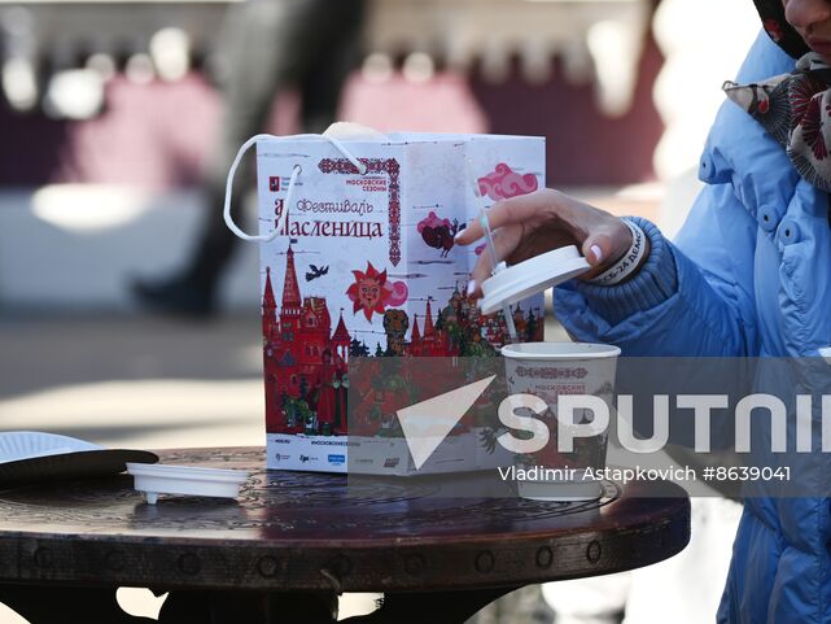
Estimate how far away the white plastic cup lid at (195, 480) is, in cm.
557.8
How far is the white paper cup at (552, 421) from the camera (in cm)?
540.6
